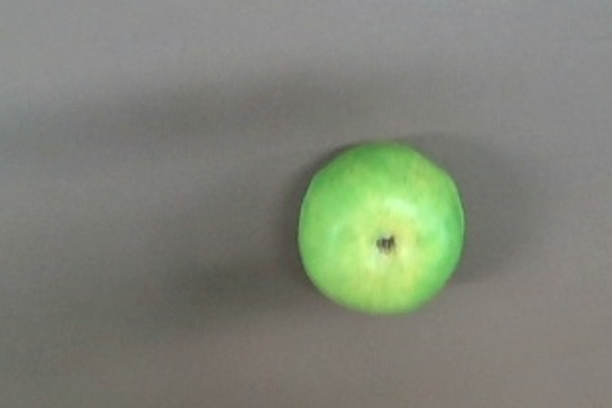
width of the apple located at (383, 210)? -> I'd say 7.6 centimetres.
